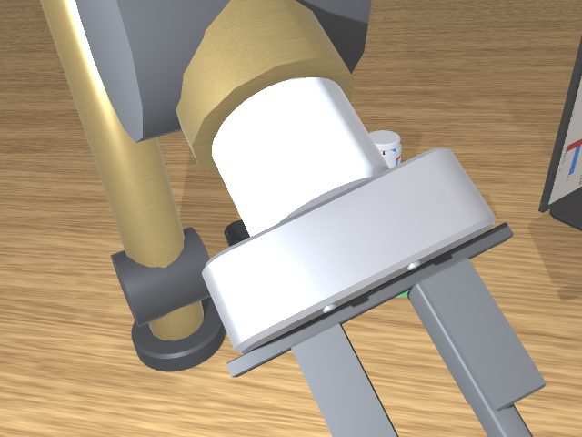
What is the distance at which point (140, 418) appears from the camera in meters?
0.623

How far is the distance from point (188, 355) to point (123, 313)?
0.180 metres

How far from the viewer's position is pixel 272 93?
0.185 metres

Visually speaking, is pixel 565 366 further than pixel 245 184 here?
Yes

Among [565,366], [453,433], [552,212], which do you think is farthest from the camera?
[552,212]

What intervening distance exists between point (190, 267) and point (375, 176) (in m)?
0.484

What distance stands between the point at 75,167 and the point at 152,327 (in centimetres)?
73.2

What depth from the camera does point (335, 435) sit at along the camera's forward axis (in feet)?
0.527

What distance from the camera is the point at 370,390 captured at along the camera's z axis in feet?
0.538

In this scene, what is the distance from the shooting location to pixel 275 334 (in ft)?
0.579

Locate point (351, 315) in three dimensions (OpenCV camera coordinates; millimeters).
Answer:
(23, 37, 185)

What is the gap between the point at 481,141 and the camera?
121.2 cm

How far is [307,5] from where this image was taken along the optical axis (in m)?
0.207

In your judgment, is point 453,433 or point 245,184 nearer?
point 245,184

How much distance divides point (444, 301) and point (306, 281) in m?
0.048

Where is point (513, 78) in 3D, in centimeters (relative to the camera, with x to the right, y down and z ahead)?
(71.5, -44.9, 157.1)

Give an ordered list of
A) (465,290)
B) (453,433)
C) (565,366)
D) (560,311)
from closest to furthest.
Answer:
1. (465,290)
2. (453,433)
3. (565,366)
4. (560,311)

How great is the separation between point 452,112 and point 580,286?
0.733 meters

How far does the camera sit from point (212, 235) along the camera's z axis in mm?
954

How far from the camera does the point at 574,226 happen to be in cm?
88.9

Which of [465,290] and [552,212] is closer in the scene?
[465,290]

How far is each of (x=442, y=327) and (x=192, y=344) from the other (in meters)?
0.552

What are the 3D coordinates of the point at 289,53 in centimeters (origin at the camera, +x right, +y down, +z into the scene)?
(-0.1, -6.2, 18.4)
